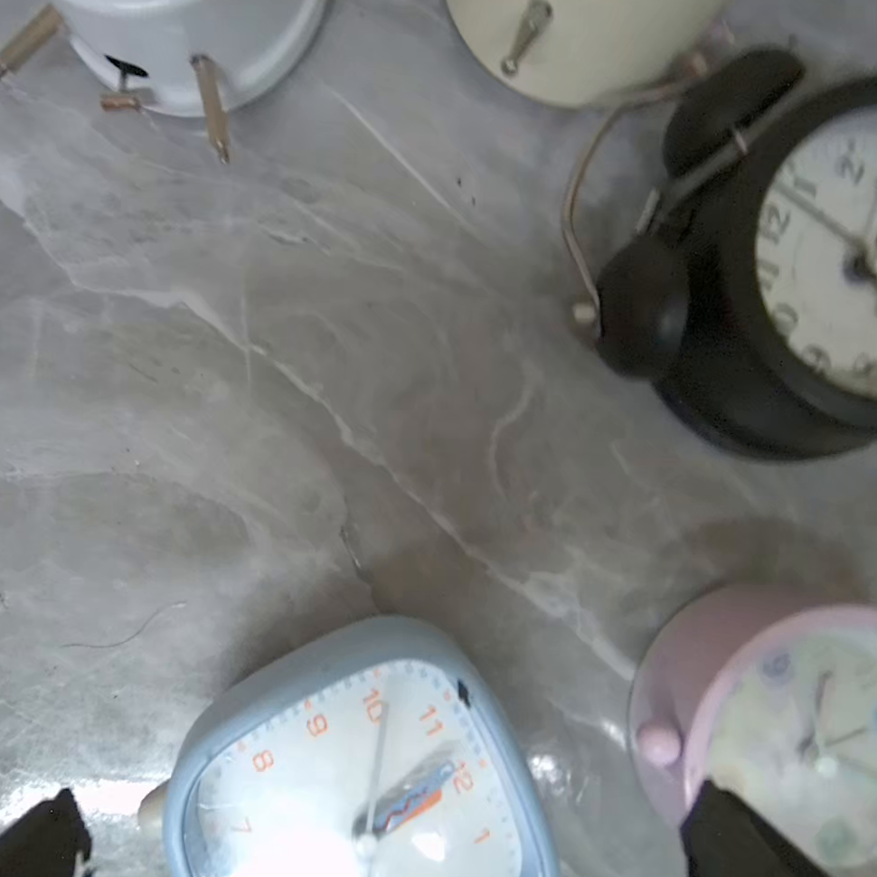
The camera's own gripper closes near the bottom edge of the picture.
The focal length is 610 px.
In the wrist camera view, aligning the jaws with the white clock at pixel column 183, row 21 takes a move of five centimetres left and twelve centimetres up.
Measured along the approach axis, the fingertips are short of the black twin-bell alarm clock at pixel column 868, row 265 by ten centimetres.
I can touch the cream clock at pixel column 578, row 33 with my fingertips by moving five centimetres right, twelve centimetres up and thirteen centimetres forward.
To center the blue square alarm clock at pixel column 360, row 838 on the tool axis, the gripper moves zero centimetres left and six centimetres down.
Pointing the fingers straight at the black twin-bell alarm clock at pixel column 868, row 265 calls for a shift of twelve centimetres right and seven centimetres up.
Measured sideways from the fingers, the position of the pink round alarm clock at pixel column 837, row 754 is thirteen centimetres right.
